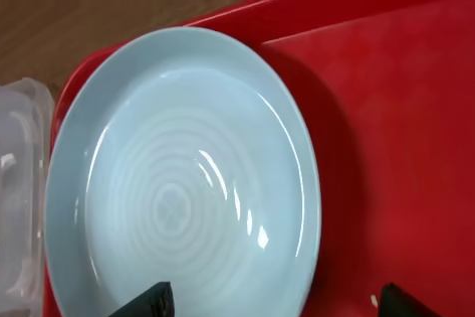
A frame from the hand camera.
From the jaws, how far left or right is the pale blue round plate at x=178, y=190? Give it in cm. Round it. Return JSON. Count right as positive.
Answer:
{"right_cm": -6}
From the jaws, how far left or right is the flat red tray at x=459, y=150? Give it in cm. Round it. Return JSON. Count right as positive.
Answer:
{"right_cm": 7}
you need to point at the flat red tray at x=459, y=150 - up or down in your camera picture? Return JSON.
Answer:
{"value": "up"}
How far must you still advance to be level with the flat red tray at x=459, y=150? Give it in cm. Round it. Return JSON.
Answer:
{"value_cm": 4}
